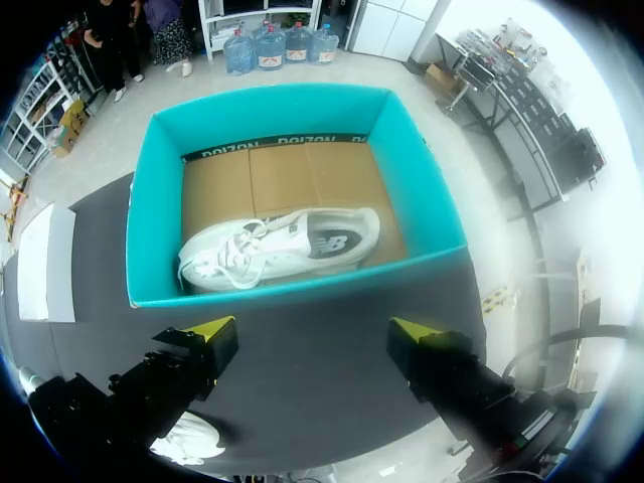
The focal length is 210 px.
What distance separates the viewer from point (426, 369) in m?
0.062

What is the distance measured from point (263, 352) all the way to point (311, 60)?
2464 mm

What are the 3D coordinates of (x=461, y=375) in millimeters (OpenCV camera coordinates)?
(46, 42, 45)

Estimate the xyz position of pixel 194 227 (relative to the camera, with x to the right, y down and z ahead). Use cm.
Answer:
(-21.0, -2.8, 32.7)

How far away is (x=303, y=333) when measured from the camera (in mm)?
318

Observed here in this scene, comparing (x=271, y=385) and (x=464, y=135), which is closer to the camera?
(x=271, y=385)

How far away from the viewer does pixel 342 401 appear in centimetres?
29.4

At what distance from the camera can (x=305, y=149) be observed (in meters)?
0.394

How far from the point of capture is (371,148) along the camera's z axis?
408mm

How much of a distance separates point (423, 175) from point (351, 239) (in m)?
0.150

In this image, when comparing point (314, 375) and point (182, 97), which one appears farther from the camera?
point (182, 97)

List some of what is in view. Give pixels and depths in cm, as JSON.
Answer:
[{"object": "teal shoebox", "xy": [302, 110], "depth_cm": 30.8}]

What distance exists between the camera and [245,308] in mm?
316

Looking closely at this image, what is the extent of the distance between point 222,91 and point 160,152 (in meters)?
1.733

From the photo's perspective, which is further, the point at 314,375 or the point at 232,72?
the point at 232,72

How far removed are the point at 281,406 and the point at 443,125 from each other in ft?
7.900

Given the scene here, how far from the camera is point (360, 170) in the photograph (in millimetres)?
399

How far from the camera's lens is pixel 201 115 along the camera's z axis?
25.7cm
